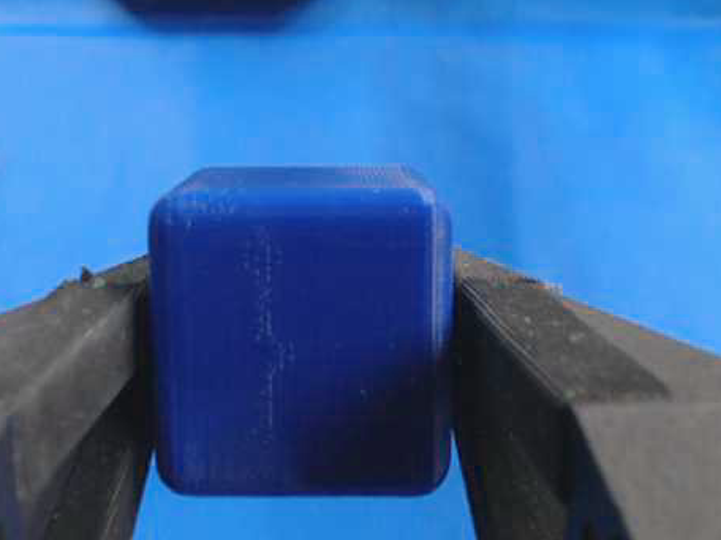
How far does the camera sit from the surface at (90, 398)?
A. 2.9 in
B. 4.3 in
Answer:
B. 4.3 in
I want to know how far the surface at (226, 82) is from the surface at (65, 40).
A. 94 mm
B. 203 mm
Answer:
A. 94 mm
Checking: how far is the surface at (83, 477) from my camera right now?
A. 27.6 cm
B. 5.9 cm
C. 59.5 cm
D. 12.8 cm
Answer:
D. 12.8 cm
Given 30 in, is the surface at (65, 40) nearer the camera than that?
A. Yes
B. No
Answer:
A. Yes
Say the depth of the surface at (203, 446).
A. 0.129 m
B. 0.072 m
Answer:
A. 0.129 m
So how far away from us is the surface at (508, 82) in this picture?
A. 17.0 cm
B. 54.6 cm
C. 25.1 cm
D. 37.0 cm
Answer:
B. 54.6 cm
